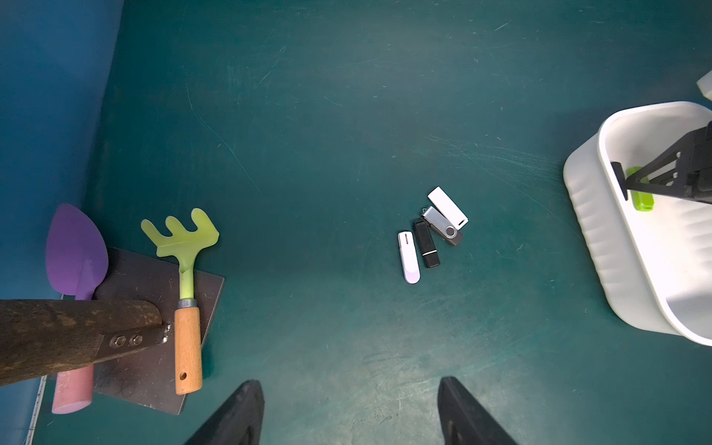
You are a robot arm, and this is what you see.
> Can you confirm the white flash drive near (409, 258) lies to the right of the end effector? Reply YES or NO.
YES
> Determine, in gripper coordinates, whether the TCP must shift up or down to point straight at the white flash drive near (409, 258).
down
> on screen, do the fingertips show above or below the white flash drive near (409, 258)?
below
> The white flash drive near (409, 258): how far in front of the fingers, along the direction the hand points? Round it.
19 centimeters
